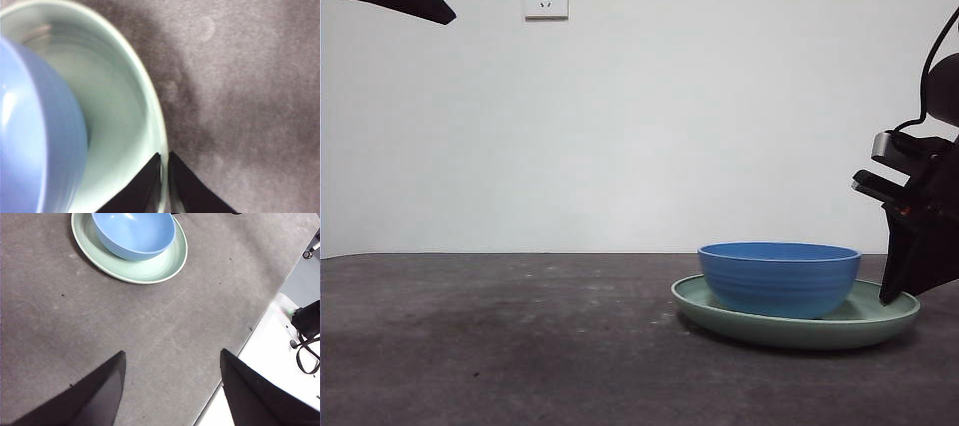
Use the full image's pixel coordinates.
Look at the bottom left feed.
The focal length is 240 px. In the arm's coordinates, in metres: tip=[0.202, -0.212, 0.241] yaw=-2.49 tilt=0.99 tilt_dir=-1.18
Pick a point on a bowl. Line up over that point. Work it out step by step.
Bowl: pixel (133, 222)
Where the gripper would land: (109, 415)
Offset right in the picture ≈ -0.007 m, ignoring height (the point only appears right of the landing spot because of the viewpoint)
Offset up in the picture ≈ 0.320 m
Picture right, in the arm's axes = (cos(yaw), sin(yaw)) = (cos(-2.49), sin(-2.49)) = (-0.795, -0.606)
Picture up, in the arm's axes = (-sin(yaw), cos(yaw)) = (0.606, -0.795)
Move = offset right * picture right + offset up * picture up = -0.007 * (-0.795, -0.606) + 0.320 * (0.606, -0.795) = (0.199, -0.250) m
Target = tip + move = (0.202, -0.212) + (0.199, -0.250) = (0.401, -0.462) m
Length of the move = sqrt(0.199^2 + (-0.250)^2) = 0.320 m
Lined up already (within 0.02 m)? 0.320 >= 0.02, so no
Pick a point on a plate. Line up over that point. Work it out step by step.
Plate: pixel (160, 270)
Where the gripper would land: (109, 415)
Offset right in the picture ≈ 0.051 m
Offset up in the picture ≈ 0.232 m
Picture right, in the arm's axes = (cos(yaw), sin(yaw)) = (cos(-2.49), sin(-2.49)) = (-0.795, -0.606)
Picture up, in the arm's axes = (-sin(yaw), cos(yaw)) = (0.606, -0.795)
Move = offset right * picture right + offset up * picture up = 0.051 * (-0.795, -0.606) + 0.232 * (0.606, -0.795) = (0.100, -0.215) m
Target = tip + move = (0.202, -0.212) + (0.100, -0.215) = (0.302, -0.427) m
Length of the move = sqrt(0.100^2 + (-0.215)^2) = 0.237 m
Lined up already (within 0.02 m)? 0.237 >= 0.02, so no
